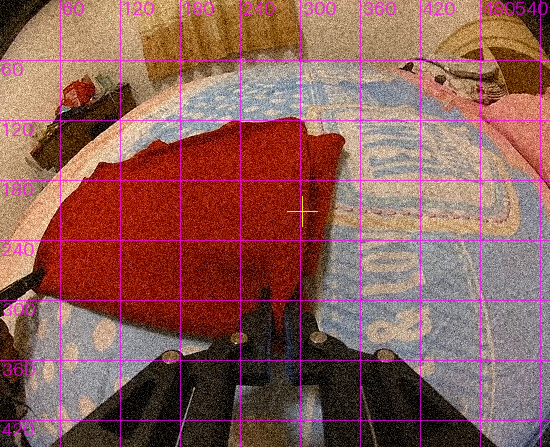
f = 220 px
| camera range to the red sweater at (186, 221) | 0.162m |
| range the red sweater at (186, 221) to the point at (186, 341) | 0.090m |
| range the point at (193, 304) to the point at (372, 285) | 0.110m |
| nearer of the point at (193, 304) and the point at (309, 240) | The point at (193, 304) |
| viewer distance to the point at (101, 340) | 0.115m |
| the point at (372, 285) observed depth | 0.122m |
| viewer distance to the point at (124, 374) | 0.098m |
